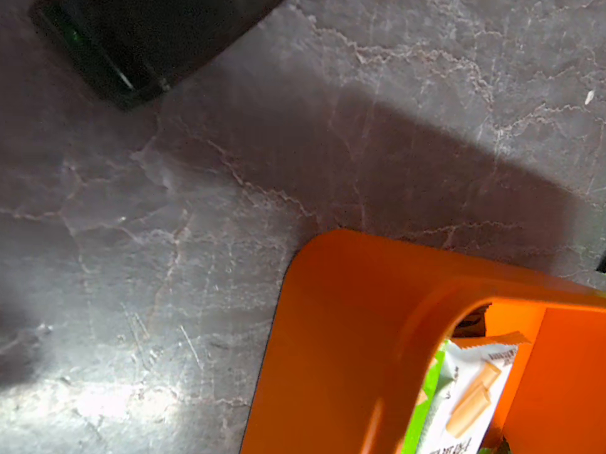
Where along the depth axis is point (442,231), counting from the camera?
19.2 centimeters or so.
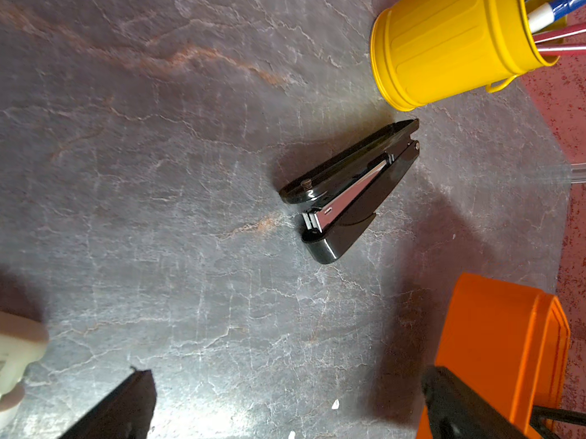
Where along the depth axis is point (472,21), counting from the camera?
19.8 centimeters or so.
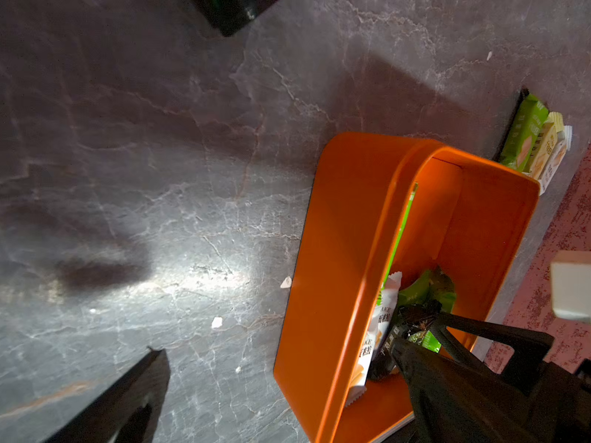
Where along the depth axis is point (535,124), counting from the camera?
27.3 centimeters or so.
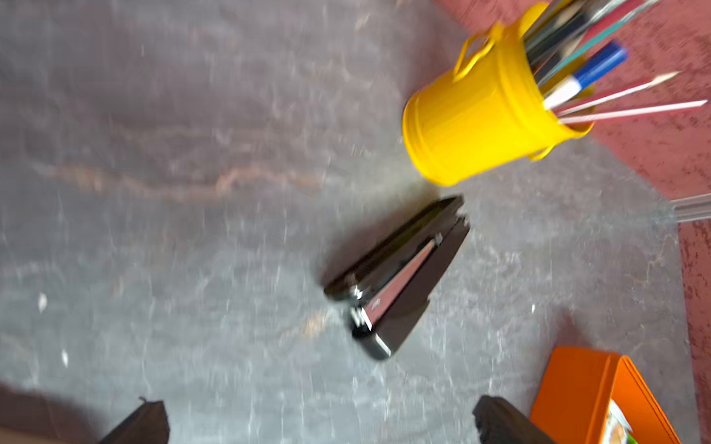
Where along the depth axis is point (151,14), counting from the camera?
20.6 centimeters or so.
